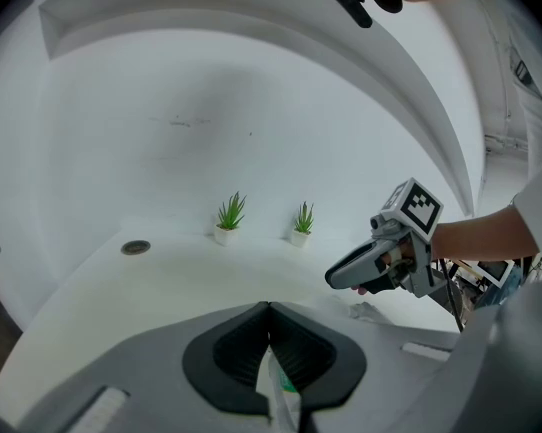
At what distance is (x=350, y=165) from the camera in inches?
18.98

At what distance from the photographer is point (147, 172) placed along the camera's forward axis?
1.010 ft

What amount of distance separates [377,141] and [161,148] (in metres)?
0.710

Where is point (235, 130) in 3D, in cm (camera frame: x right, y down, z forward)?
(-8.7, -21.7, 35.0)

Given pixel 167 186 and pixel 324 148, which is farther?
pixel 324 148

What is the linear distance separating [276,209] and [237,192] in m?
0.132

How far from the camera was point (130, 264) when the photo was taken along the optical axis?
214 mm

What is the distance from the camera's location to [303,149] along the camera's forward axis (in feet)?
1.368

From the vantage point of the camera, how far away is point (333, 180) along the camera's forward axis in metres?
0.477

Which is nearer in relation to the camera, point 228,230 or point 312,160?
point 228,230

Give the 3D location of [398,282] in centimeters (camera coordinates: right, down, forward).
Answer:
(19.3, 9.5, 17.5)

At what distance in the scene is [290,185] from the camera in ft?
1.427

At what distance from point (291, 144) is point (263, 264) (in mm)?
326

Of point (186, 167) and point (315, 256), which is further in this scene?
point (315, 256)

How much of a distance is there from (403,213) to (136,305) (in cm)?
38.6

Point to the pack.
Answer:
[285,395]

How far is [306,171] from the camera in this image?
0.438 metres

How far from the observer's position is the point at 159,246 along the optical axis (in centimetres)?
29.6
